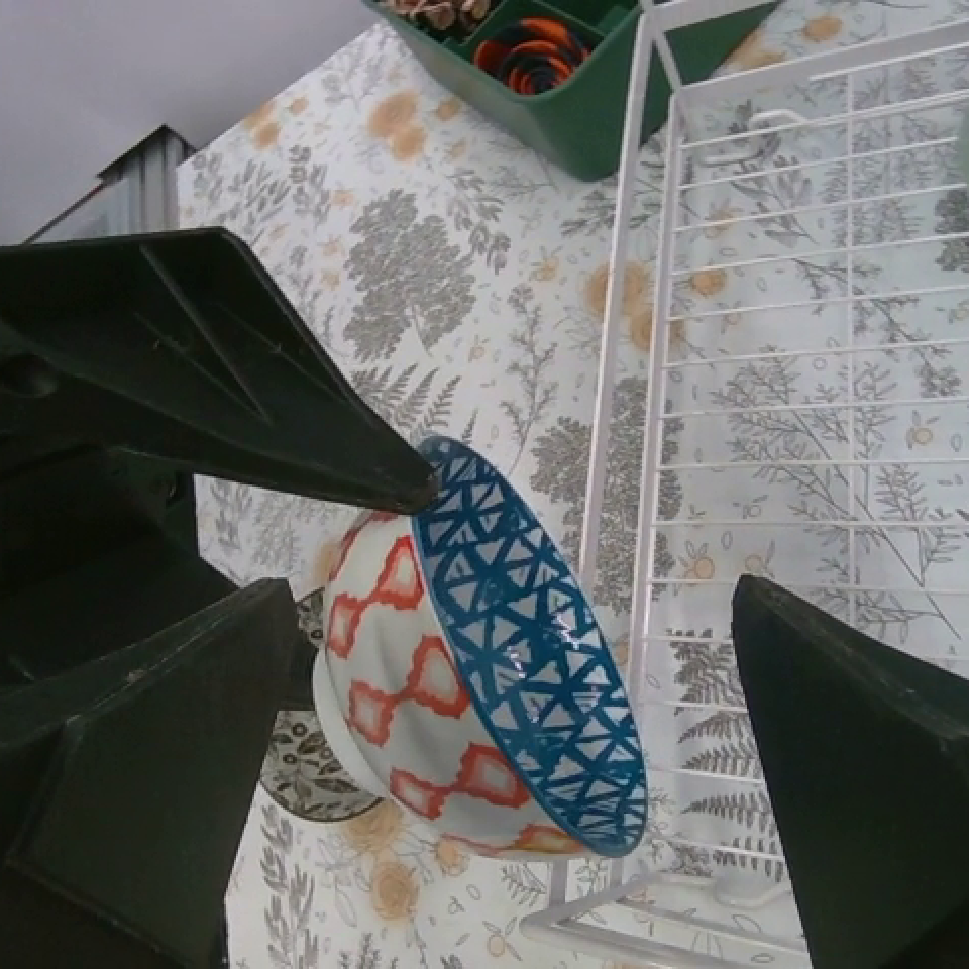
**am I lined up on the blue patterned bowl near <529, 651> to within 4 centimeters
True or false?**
false

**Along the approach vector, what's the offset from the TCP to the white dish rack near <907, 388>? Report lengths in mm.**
Roughly 198 millimeters ahead of the tips.

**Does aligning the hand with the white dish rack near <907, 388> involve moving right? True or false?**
true

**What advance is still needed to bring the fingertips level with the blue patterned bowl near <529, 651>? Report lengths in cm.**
Roughly 3.3 centimeters.

